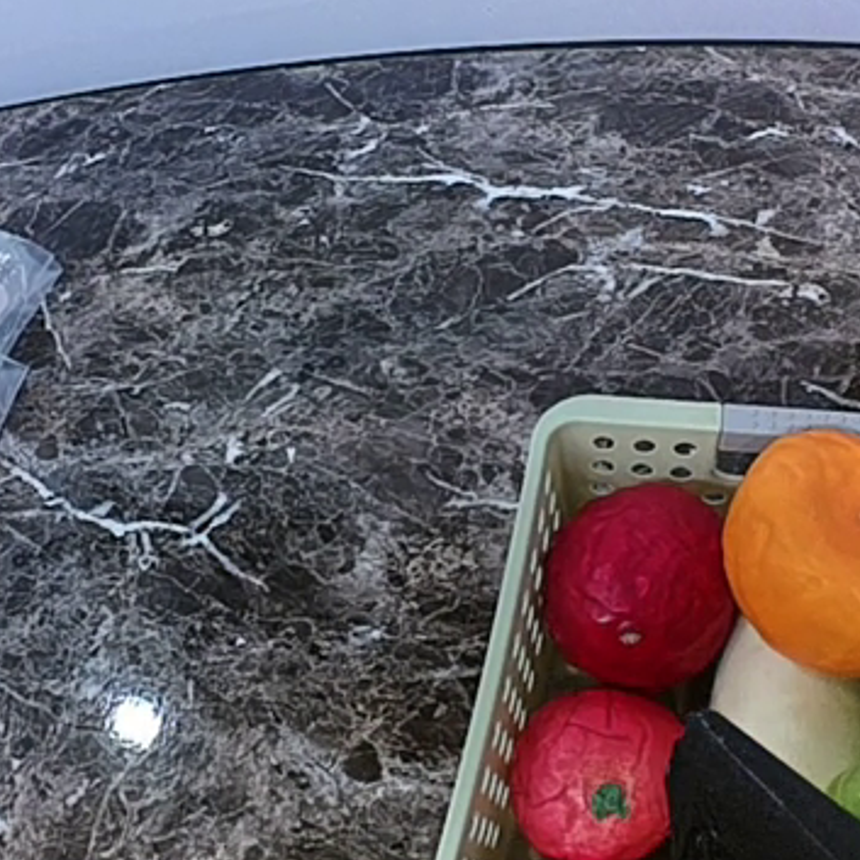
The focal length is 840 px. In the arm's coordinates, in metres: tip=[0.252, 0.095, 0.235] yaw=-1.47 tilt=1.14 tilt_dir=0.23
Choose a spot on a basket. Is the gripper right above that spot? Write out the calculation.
Basket: pixel (595, 444)
Spot straight below the gripper: (459, 844)
Offset right in the picture ≈ 0.059 m
Offset up in the picture ≈ 0.132 m
Picture right, in the arm's axes = (cos(yaw), sin(yaw)) = (cos(-1.47), sin(-1.47)) = (0.101, -0.995)
Picture up, in the arm's axes = (-sin(yaw), cos(yaw)) = (0.995, 0.101)
Move = offset right × picture right + offset up × picture up = 0.059 × (0.101, -0.995) + 0.132 × (0.995, 0.101) = (0.137, -0.045) m
Target = tip + move = (0.252, 0.095) + (0.137, -0.045) = (0.389, 0.050) m
Distance to move = √(0.137² + (-0.045)²) = 0.144 m
Lined up (within 0.02 m)? 0.144 ≥ 0.02, so no
